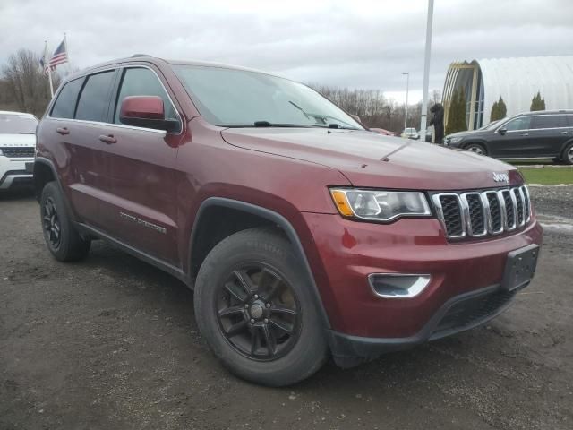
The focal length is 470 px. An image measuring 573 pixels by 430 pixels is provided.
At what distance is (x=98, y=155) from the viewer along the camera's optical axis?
3557 millimetres

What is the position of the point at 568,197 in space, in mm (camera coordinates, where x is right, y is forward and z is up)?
(4889, 8203, 302)

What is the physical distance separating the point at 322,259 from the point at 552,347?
1839 mm

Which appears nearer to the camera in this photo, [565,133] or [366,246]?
[366,246]

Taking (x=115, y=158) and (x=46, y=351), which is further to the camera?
(x=115, y=158)

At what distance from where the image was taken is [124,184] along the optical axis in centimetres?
327

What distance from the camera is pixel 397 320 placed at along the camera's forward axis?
6.62ft

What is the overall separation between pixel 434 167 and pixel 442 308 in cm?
65

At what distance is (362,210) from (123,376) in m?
1.55

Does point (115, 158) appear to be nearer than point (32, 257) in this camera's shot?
Yes

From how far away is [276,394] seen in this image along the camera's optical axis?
7.75ft

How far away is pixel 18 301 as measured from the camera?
140 inches

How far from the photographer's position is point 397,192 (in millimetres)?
2062

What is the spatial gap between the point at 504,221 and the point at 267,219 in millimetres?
1179

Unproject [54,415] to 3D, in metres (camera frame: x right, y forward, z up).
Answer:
(-1.07, 2.18, -0.92)

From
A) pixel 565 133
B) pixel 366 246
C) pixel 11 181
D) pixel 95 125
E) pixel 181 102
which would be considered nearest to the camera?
pixel 366 246

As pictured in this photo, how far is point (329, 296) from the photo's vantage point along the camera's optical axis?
2061mm

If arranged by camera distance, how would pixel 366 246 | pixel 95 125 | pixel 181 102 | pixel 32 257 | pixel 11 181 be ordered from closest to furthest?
pixel 366 246
pixel 181 102
pixel 95 125
pixel 32 257
pixel 11 181

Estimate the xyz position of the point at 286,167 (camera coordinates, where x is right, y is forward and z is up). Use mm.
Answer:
(-2, 2240, 226)

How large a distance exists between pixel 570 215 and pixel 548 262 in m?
2.68

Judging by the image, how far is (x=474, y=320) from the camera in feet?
7.58

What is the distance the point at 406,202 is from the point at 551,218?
18.3 feet

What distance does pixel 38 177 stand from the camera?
4656 millimetres
